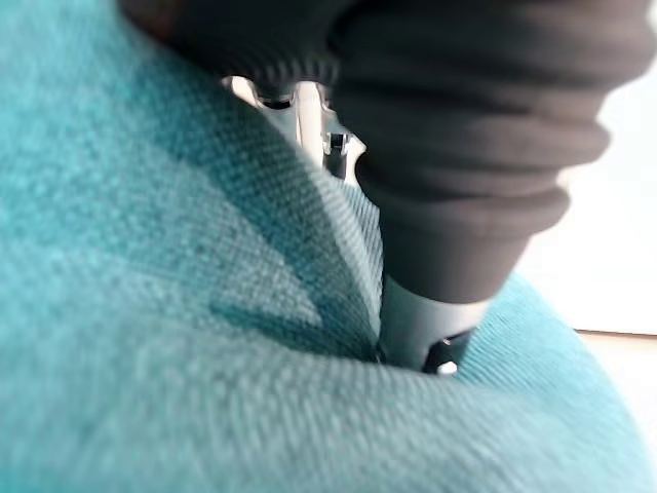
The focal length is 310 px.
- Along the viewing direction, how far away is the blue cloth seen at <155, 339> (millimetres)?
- 61 mm
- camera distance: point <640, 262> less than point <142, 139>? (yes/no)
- no
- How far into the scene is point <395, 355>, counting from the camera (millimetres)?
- 84 mm
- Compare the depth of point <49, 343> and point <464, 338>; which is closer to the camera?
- point <49, 343>
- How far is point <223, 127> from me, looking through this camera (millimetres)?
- 86 mm
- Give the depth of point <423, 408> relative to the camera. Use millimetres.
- 69 mm
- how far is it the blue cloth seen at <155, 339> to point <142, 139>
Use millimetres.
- 49 mm
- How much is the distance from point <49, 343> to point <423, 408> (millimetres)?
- 73 mm
